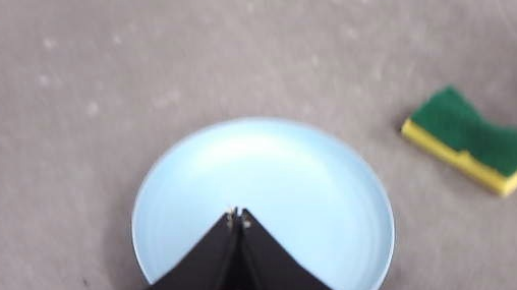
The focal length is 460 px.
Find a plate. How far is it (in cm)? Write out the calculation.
Position in the image: (305, 185)
Opposite edges: (138, 191), (393, 222)
Size in the image = sqrt((393 - 138)^2 + (222 - 191)^2) = 257 px
Real size ≈ 20.1 cm
Distance from the camera = focal length * real size / size in the image = 460 * 20.1 / 257 = 36.0 cm
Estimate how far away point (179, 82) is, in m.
0.51
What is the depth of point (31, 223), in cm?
38.2
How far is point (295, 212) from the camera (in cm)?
38.1
